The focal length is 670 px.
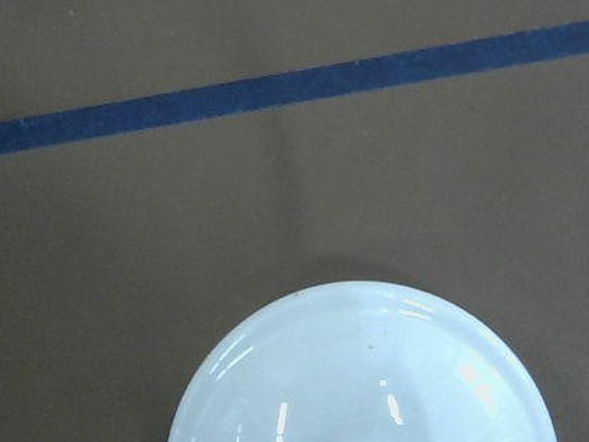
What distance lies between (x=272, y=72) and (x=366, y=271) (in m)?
0.066

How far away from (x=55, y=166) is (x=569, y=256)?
0.155 metres

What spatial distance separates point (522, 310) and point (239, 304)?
83mm

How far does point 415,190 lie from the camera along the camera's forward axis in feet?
0.648

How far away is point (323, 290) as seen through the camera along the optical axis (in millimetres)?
194

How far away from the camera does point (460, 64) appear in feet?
0.643

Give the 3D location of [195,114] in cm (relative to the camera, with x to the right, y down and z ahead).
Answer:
(-3.0, -3.2, 20.0)

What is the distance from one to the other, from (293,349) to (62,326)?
0.227ft

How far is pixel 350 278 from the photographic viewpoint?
199 millimetres

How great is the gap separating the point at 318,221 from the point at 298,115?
0.105 ft

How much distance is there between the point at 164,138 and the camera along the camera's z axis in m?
0.201

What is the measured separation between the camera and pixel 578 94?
195 millimetres

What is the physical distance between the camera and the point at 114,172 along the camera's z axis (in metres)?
0.202

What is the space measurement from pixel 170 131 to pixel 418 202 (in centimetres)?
7.7

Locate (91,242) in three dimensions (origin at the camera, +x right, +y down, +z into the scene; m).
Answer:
(-0.060, 0.006, 0.202)

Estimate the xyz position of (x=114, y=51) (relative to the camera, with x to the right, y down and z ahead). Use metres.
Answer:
(-0.054, -0.051, 0.202)

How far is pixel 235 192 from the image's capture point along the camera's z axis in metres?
0.200

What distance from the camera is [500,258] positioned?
197 mm
